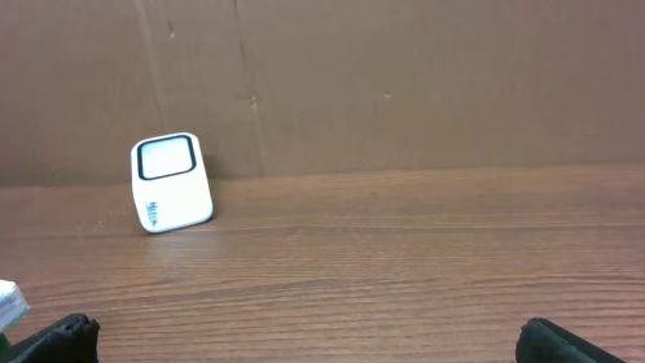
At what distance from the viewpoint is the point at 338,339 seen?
0.338 meters

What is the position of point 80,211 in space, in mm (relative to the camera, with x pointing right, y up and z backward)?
(-352, -44, -604)

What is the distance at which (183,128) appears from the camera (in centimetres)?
64.4

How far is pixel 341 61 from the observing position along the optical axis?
1.875 ft

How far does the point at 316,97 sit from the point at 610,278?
1.320 ft

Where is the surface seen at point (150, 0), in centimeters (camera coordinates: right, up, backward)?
(-23.3, 24.6, -56.7)

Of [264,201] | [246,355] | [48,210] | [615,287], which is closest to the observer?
[246,355]

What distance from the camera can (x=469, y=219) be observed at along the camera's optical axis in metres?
0.484

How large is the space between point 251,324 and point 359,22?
1.293 feet

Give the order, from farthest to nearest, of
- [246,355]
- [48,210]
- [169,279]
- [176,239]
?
[48,210], [176,239], [169,279], [246,355]

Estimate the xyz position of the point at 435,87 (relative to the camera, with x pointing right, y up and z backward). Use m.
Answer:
(0.153, 0.127, -0.570)

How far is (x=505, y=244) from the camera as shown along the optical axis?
1.420ft

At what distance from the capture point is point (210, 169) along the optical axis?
0.669 m

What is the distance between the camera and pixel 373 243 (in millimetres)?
458

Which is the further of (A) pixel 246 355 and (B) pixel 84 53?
(B) pixel 84 53

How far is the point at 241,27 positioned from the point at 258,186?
223 millimetres

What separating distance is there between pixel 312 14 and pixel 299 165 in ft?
0.710

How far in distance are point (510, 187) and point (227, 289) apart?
0.376 m

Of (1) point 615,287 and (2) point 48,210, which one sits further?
(2) point 48,210

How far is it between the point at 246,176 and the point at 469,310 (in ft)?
1.348

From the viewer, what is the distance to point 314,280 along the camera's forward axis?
409mm

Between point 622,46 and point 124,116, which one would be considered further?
point 124,116

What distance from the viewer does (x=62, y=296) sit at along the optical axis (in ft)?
1.389
